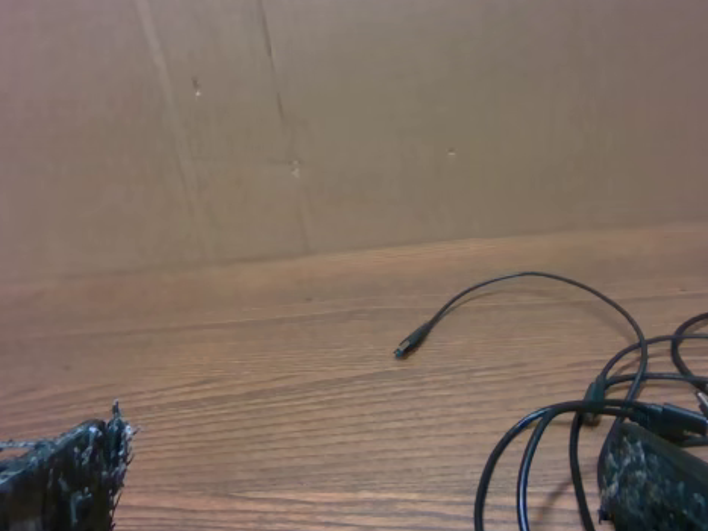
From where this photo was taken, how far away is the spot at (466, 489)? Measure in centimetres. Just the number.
29.2

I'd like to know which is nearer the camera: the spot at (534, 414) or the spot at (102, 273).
spot at (534, 414)

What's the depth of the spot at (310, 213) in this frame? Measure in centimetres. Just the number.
63.5

